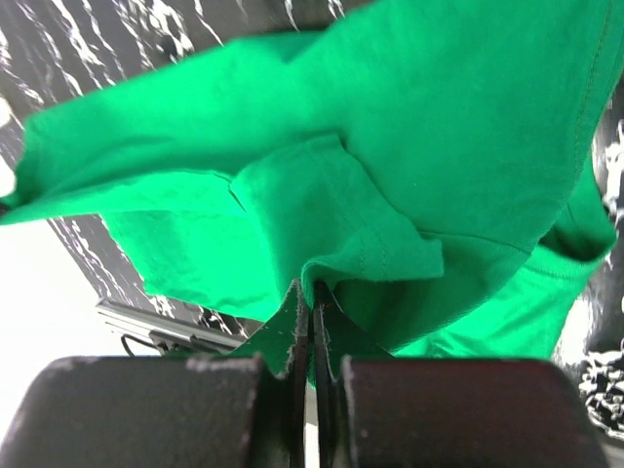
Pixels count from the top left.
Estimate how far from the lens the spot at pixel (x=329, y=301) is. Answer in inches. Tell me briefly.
Somewhere near 4.6 inches.
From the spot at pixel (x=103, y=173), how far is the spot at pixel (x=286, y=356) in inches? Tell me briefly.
16.0 inches or so.
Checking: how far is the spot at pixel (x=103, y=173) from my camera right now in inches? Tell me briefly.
16.0 inches, roughly.
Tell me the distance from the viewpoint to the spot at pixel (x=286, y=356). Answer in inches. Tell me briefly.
Maybe 3.0 inches.
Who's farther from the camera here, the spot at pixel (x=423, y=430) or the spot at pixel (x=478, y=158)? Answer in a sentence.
The spot at pixel (x=478, y=158) is the farther one.
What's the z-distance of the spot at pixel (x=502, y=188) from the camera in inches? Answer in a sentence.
The depth is 8.8 inches.
